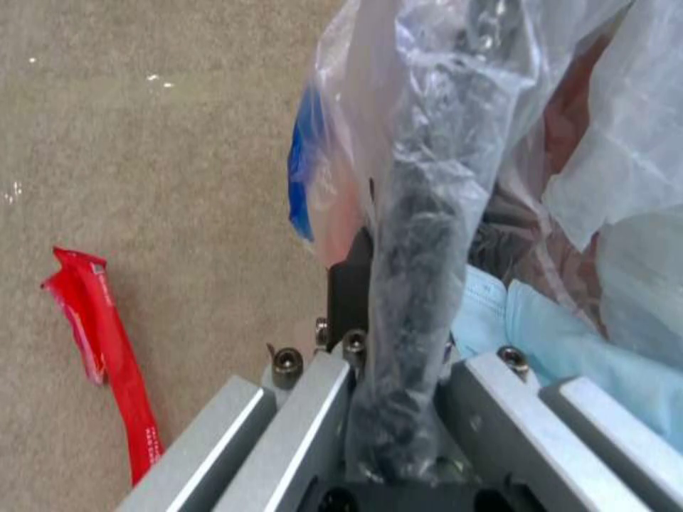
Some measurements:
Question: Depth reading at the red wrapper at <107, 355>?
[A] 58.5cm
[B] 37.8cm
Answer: [B]

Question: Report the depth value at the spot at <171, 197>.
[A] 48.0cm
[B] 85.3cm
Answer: [A]

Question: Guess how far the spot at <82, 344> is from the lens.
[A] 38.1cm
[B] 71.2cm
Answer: [A]

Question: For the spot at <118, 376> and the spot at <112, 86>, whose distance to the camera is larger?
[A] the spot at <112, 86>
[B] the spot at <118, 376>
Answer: [A]

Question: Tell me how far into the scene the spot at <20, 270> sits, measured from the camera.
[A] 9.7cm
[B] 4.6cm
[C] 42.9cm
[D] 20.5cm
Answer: [C]

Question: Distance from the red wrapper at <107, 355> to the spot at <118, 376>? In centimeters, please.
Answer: 2.1cm

